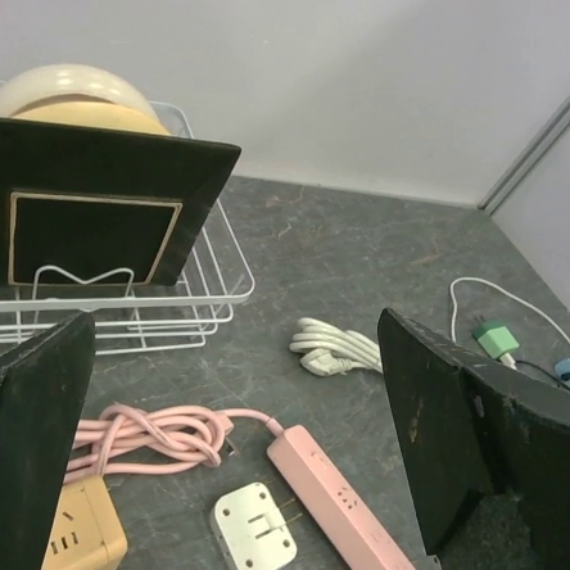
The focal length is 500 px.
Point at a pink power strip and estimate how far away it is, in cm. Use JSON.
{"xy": [349, 524], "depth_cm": 39.8}
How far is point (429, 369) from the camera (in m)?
0.110
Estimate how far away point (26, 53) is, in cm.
58.6
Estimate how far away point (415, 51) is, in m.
0.726
